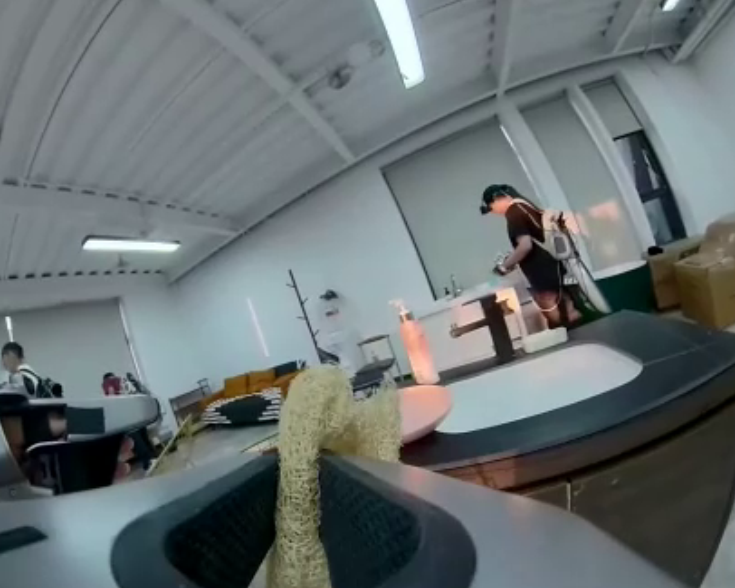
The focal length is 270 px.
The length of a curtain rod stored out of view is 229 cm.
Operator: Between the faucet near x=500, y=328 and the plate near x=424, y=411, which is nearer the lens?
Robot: the plate
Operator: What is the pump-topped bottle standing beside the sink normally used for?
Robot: Dispensing liquid soap
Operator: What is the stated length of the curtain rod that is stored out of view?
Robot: 229 cm
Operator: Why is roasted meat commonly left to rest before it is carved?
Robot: Resting helps the meat retain its juices when it is carved.
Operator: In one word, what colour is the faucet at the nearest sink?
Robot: Black
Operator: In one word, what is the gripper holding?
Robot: Loofah
